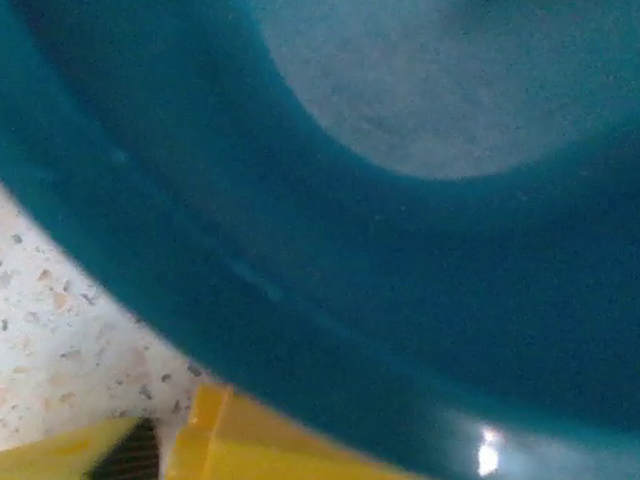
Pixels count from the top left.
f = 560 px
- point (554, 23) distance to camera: 4 inches
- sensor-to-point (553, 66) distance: 4 inches
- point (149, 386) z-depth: 4 inches
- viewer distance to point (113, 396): 4 inches
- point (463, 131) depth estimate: 4 inches
